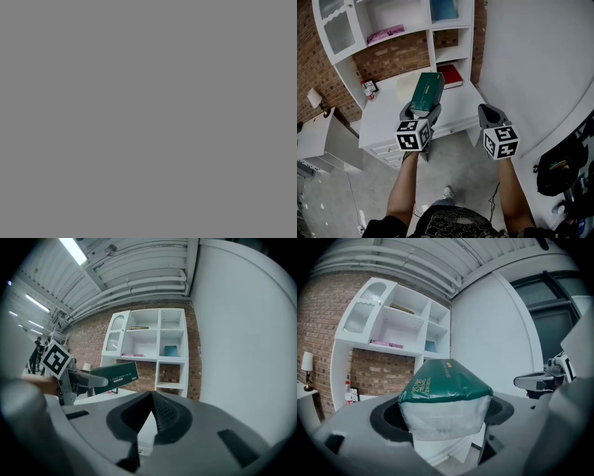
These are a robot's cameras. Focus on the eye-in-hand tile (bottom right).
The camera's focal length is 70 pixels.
From the camera's point of view, which is nearer: the surface at (398, 303) or the pack at (444, 398)?
=> the pack at (444, 398)
How far does the camera sit from the surface at (389, 385) in mm?
=> 594 millimetres
Ranking the surface at (475, 301) and the surface at (461, 368) by distance from the camera, which comes out farther?
=> the surface at (475, 301)
What's the camera's distance to the surface at (422, 341) in mm?
=> 573 millimetres
Measure the straight-line distance from the pack at (444, 398) to the surface at (469, 293). Report lengths in mm.
=> 1699 millimetres
